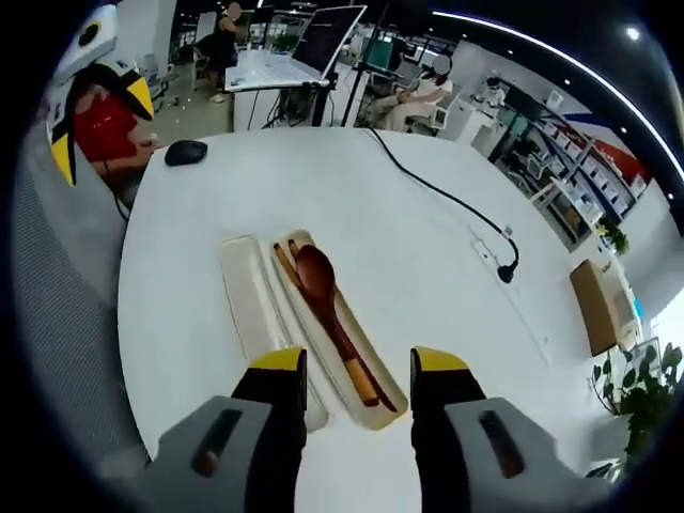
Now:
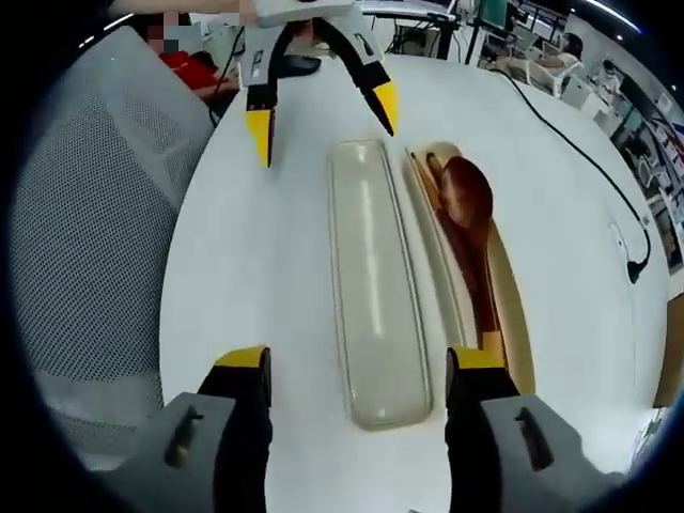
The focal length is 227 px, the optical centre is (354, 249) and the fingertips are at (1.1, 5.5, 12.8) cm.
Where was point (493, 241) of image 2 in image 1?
[339, 303]
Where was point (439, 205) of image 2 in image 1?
[298, 283]
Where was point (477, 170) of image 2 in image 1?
[321, 254]
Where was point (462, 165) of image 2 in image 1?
[310, 251]
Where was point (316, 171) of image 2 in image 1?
[209, 266]
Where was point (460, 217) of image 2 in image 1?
[312, 290]
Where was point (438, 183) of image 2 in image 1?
[296, 265]
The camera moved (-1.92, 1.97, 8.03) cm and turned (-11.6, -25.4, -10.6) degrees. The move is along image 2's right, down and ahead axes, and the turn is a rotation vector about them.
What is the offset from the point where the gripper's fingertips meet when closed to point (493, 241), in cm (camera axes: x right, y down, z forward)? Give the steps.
In image 1: (339, 303)
Lens distortion: too large to triangulate
Depth: about 13.9 cm
Right of the camera: about 9.8 cm
Down from the camera: about -0.6 cm
Offset = (right, down, depth) - fingertips = (9.8, -0.6, 13.9) - (1.1, 5.5, 12.8) = (8.7, -6.1, 1.1) cm
Would closing now pinch that exact spot? no
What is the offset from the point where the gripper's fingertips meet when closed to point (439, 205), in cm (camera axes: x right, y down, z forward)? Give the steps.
In image 1: (298, 283)
Lens distortion: too large to triangulate
Depth: about 16.5 cm
Right of the camera: about 6.6 cm
Down from the camera: about -3.4 cm
Offset = (right, down, depth) - fingertips = (6.6, -3.4, 16.5) - (1.1, 5.5, 12.8) = (5.5, -8.9, 3.7) cm
Would closing now pinch that exact spot? no
